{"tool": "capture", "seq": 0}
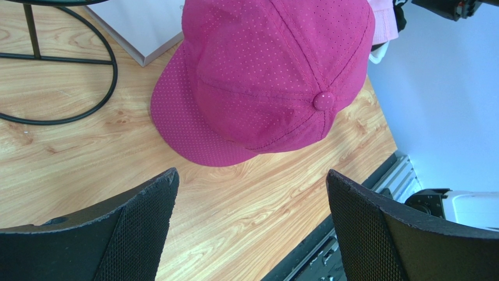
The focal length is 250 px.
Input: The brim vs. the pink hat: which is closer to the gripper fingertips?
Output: The pink hat.
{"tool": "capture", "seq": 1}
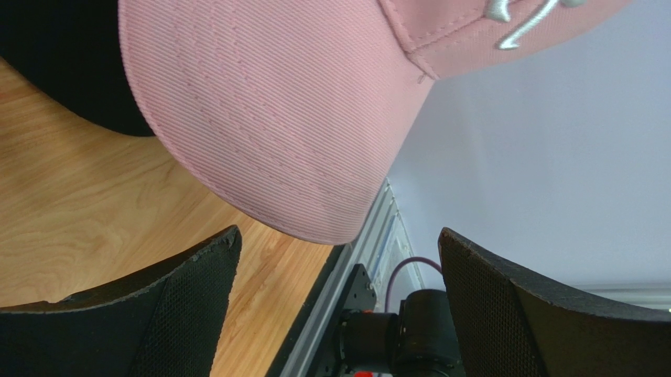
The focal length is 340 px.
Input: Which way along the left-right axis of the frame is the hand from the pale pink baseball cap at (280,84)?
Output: Right.
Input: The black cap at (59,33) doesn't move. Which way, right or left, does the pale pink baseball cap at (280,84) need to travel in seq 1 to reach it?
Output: Left.
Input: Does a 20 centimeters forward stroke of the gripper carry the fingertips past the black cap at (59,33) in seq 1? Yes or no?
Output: Yes.
